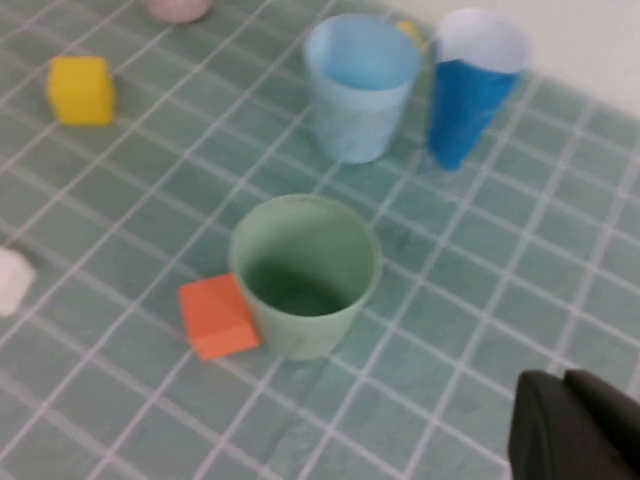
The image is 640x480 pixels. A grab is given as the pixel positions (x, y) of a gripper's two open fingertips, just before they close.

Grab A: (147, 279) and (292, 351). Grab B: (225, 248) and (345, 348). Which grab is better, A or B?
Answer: B

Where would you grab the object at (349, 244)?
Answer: [[226, 254], [375, 312]]

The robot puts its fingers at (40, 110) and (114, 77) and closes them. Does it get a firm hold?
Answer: Yes

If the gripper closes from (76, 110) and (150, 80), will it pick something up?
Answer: No

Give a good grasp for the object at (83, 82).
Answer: [[43, 106], [126, 106]]

